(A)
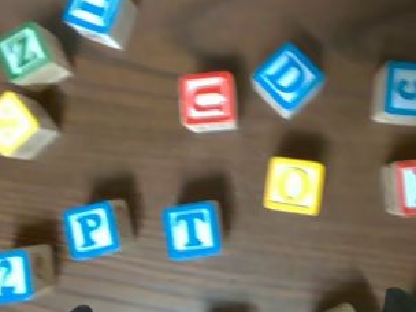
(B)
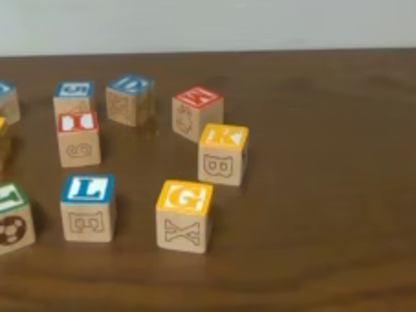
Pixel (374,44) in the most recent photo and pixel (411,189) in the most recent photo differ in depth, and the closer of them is pixel (411,189) in the most recent photo.
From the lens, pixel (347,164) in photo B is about 44.8 cm away.
